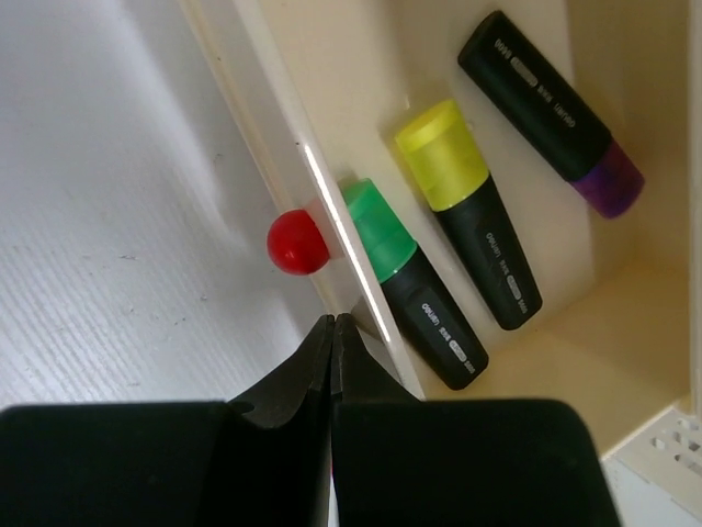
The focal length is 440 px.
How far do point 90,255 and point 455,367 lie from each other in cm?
14.9

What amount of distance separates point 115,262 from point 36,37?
68mm

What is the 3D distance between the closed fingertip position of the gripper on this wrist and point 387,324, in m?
0.045

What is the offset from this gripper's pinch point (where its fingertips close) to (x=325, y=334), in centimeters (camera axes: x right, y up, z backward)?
(-0.3, 0.0, 2.9)

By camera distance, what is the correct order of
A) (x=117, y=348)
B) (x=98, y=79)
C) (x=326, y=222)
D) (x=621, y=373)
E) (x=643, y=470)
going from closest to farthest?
(x=326, y=222) < (x=98, y=79) < (x=117, y=348) < (x=621, y=373) < (x=643, y=470)

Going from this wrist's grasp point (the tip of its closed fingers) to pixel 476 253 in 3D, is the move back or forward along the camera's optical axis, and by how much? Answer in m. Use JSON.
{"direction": "forward", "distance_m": 0.029}

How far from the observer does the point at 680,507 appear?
22.1 cm

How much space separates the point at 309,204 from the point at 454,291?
10.8 cm

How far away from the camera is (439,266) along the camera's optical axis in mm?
191

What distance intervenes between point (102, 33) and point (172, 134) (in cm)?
3.3

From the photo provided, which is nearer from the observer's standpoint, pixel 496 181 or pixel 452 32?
pixel 452 32

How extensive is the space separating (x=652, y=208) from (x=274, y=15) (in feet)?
0.625

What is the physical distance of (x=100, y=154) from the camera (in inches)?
5.25

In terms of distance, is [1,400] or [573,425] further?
[1,400]

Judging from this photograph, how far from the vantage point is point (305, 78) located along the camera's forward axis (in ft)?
0.487

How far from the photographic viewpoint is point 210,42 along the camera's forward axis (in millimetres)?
133

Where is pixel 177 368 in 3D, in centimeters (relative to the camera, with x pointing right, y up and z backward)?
(-6.6, -3.8, -16.1)

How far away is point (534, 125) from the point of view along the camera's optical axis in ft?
0.561

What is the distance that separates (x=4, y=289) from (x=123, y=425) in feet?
0.449

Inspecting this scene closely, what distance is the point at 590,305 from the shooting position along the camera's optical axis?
0.218 meters

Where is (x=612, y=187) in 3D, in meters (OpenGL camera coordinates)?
(0.113, 0.035, -0.187)

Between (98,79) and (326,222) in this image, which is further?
(98,79)

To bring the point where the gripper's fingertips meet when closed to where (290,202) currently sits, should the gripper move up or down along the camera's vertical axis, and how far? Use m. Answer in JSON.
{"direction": "up", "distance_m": 0.041}

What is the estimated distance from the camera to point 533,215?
0.654 feet

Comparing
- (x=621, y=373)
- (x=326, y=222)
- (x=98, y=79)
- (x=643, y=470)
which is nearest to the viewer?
(x=326, y=222)

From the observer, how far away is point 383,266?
16.0cm

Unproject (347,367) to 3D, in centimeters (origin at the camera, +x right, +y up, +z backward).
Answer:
(-0.1, -2.2, -9.5)
